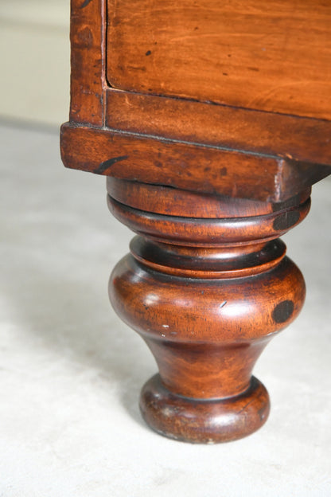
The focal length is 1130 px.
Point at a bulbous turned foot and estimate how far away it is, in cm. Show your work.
Position in the image: (206, 304)
Edge pixels: (199, 197), (211, 440)
Apparent size = √((211 - 199)² + (440 - 197)²) = 243 px
True size ≈ 14.5 cm
Depth = focal length · true size / apparent size = 1130 · 14.5 / 243 = 67.4 cm
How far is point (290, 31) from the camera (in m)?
0.564
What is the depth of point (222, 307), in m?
0.662
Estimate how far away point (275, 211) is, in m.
0.649
